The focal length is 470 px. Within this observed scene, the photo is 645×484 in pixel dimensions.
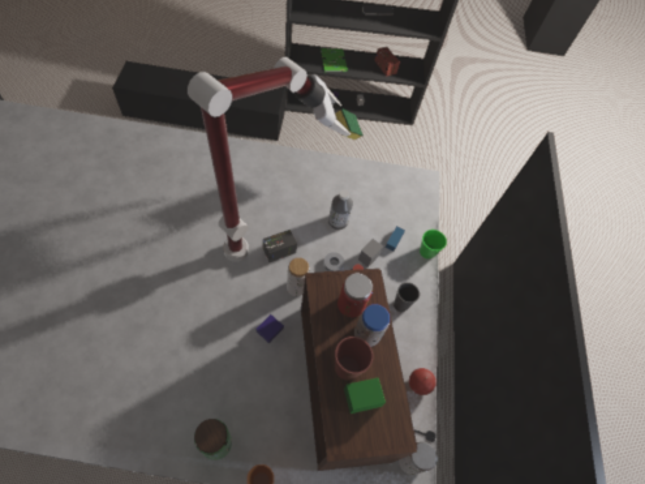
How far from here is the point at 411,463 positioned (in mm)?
1130

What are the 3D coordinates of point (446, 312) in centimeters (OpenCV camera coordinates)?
(56.4, 32.2, 216.7)

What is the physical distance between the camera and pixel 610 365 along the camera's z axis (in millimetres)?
2113

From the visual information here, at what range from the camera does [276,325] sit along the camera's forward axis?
1.354 m

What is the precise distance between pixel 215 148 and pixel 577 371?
1005 mm

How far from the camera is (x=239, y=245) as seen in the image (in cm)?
143.2

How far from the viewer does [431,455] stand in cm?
113.0

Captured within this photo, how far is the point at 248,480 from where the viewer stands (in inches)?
43.28

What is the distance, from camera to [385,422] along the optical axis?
1.044m

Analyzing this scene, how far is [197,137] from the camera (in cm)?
172.3

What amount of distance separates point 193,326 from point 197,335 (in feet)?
0.102

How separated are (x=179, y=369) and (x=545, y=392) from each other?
1001 millimetres

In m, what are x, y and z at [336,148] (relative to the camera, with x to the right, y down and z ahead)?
(0.075, -0.517, 2.610)

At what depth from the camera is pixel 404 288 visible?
1.420 metres

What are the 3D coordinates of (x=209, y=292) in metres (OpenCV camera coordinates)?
(-0.347, 0.154, 1.417)

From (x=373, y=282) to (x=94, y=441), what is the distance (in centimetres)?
82.6

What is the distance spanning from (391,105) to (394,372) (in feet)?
6.686
